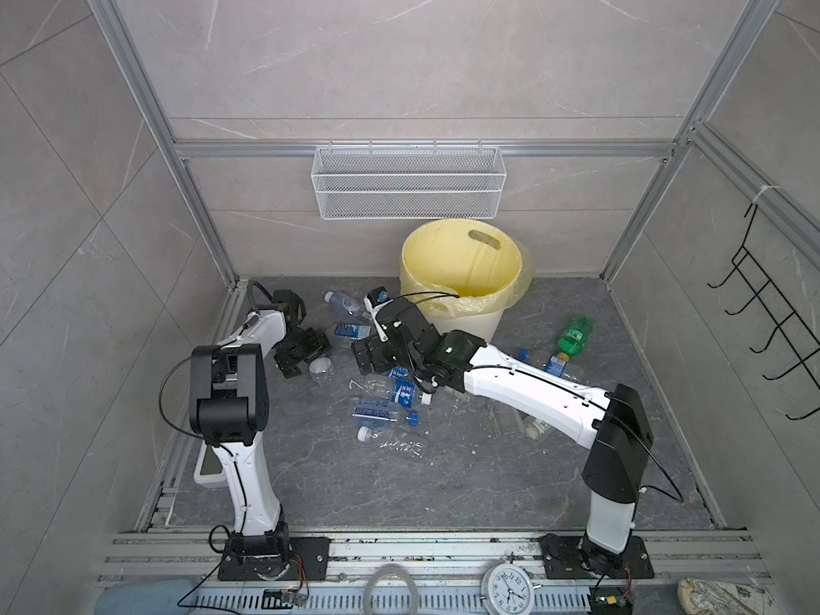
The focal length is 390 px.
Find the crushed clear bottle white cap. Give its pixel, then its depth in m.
(365, 434), 0.880 m
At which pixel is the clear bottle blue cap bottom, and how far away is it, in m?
(369, 407), 0.885 m
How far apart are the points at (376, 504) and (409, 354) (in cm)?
40.4
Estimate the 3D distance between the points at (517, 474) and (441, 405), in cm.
22.2
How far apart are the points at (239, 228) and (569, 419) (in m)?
1.000
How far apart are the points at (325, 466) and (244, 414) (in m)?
0.382
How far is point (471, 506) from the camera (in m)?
0.817
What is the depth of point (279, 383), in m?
0.996
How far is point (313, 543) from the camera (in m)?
0.762
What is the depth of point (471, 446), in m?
0.893
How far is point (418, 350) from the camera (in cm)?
59.2
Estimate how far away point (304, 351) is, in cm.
90.2
